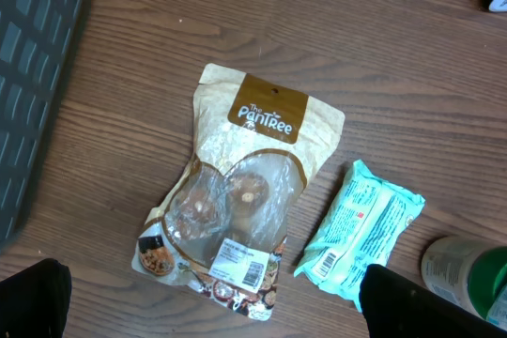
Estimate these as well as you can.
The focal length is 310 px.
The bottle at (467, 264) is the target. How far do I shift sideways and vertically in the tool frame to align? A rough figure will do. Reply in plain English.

Go 22 cm to the right and 11 cm down.

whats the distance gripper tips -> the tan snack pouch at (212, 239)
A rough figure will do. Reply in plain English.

Estimated at 19 cm.

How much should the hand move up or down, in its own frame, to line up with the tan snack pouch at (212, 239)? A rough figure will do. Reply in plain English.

It's 11 cm down in the gripper's frame.

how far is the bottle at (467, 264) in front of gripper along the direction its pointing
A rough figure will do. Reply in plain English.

About 12 cm, forward only.

